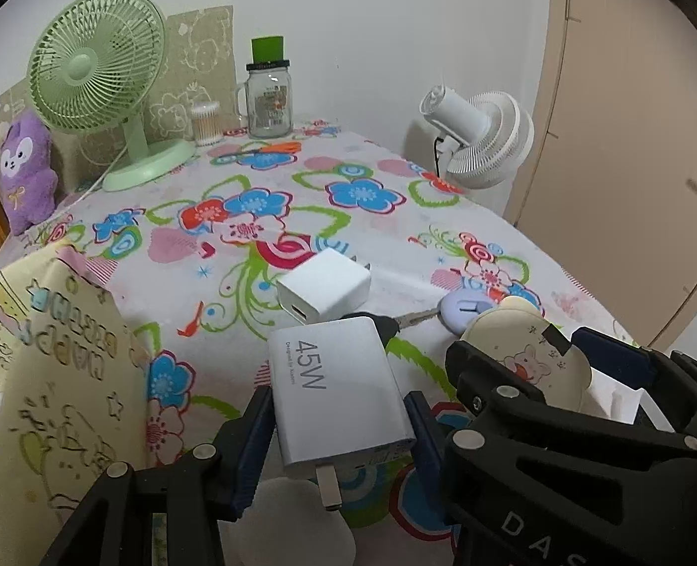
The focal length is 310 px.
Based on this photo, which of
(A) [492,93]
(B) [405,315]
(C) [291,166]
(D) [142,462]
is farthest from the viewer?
(A) [492,93]

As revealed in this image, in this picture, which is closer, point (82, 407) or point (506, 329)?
point (82, 407)

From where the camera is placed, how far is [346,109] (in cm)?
64.7

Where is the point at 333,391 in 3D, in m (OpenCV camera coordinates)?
(-0.005, 0.037, 0.101)

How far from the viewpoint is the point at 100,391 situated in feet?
0.298

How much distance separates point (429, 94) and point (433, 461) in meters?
0.767

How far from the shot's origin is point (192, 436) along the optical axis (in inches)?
5.06

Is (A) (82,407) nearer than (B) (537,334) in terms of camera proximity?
Yes

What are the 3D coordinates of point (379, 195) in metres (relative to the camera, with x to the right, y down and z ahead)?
(0.033, -0.093, 0.316)

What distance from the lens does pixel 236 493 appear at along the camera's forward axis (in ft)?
0.187

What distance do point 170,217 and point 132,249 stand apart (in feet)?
0.187

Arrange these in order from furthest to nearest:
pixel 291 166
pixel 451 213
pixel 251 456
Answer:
pixel 291 166, pixel 451 213, pixel 251 456

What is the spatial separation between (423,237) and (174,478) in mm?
251

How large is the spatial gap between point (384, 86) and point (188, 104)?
453mm

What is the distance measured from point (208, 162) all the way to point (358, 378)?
41.8 centimetres

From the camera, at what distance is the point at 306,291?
17.4 cm

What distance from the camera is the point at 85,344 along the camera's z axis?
8.9 centimetres

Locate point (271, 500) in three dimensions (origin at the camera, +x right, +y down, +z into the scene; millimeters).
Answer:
(-34, 97, 110)

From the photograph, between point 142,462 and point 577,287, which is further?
point 577,287

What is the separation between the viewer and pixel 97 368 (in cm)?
9.4

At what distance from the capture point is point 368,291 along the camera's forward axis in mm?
197

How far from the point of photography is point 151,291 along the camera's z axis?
202 mm

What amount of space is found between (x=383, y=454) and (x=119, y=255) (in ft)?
0.942
